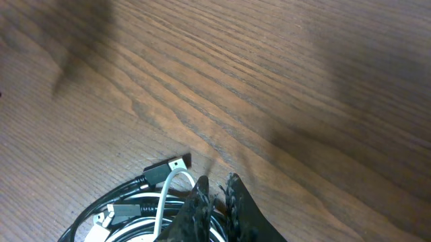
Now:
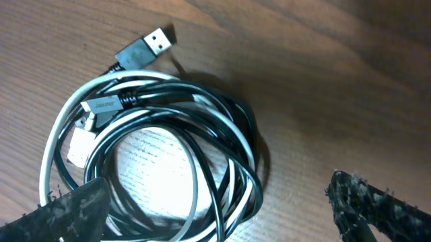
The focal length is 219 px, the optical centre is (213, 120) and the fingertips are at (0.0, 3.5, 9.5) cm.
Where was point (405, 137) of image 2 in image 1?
out of view
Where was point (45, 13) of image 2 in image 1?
[94, 123]
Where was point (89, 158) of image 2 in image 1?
out of view
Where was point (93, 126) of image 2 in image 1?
[110, 224]
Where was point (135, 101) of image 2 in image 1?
[152, 211]
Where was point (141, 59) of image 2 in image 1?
[163, 177]
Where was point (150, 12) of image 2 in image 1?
[175, 141]
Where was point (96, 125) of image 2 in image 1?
[112, 223]
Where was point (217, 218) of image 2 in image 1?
out of view
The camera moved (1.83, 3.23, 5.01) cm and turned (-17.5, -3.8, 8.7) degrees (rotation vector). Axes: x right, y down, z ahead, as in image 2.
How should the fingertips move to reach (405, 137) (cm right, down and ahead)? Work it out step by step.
In image 1: out of view, so can't triangulate
Estimated depth ≈ 11.8 cm
Right of the camera ≈ 10.5 cm
Down from the camera ≈ 1.0 cm
Offset = (right, down, depth) - fingertips = (10.5, 1.0, 11.8) - (0.0, 3.5, 9.5) = (10.5, -2.5, 2.3) cm
Would the fingertips close on that exact spot? no
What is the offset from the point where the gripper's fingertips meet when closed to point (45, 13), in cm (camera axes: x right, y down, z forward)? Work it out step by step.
In image 1: (94, 123)
Lens distortion: small
Corrected for the turn = (94, 123) rotated by (17.5, 3.8, -8.7) degrees = (106, 73)
Disparity in x = 106 - 45 = 61 px
Pixels from centre = 106 - 213 = -107 px
Depth = (focal length · move right - pixels from centre · move ahead) / disparity = (219 · 1.83 - (-107) · 5.01) / 61 = (400.77 - (-536.07)) / 61 = 936.84 / 61 = 15.4 cm
Right of the camera ≈ -12.0 cm
Down from the camera ≈ -7.6 cm
Offset = (right, down, depth) - fingertips = (-12.0, -7.6, 15.4) - (0.0, 3.5, 9.5) = (-12.0, -11.1, 5.9) cm
Would the fingertips close on that exact spot? no
